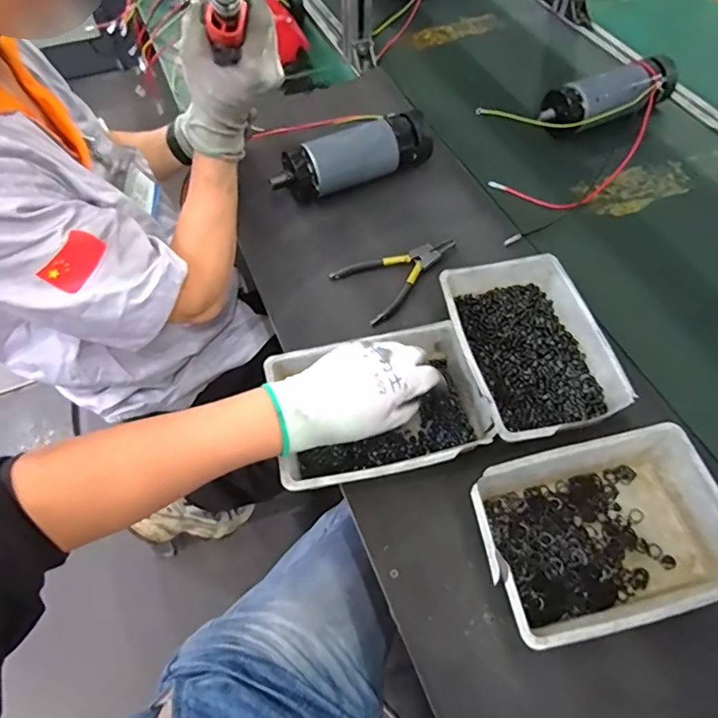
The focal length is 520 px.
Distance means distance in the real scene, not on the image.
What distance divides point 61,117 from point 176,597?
99.6 cm

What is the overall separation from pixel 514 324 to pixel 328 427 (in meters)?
0.277

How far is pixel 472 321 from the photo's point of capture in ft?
1.969

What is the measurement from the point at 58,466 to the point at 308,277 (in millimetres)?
374

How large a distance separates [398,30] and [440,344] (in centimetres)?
80.6

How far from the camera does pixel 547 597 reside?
1.452ft

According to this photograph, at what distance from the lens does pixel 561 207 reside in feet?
2.393

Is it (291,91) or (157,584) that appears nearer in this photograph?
(291,91)

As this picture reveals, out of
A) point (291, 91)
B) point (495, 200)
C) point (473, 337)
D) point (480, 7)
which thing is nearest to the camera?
point (473, 337)

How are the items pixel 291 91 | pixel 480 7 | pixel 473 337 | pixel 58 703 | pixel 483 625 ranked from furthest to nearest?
pixel 480 7 > pixel 58 703 > pixel 291 91 > pixel 473 337 > pixel 483 625

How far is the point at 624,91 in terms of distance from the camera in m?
0.806

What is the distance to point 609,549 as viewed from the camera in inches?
18.49

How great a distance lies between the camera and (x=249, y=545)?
121.4cm

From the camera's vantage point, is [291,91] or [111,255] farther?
[291,91]

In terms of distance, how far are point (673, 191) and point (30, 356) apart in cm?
89.5

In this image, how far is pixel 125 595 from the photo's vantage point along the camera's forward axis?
1.145 meters

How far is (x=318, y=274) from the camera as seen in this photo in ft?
2.201

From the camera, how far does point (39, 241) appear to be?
18.10 inches

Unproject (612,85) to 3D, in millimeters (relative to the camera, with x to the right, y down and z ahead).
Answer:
(392, -422, 804)

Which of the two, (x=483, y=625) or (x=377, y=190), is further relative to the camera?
(x=377, y=190)

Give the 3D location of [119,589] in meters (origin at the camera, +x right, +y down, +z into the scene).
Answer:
(-0.526, 0.507, 1.143)

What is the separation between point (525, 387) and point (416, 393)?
15.3 cm

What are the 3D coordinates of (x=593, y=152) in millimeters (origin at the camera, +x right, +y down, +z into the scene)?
(355, -312, 788)
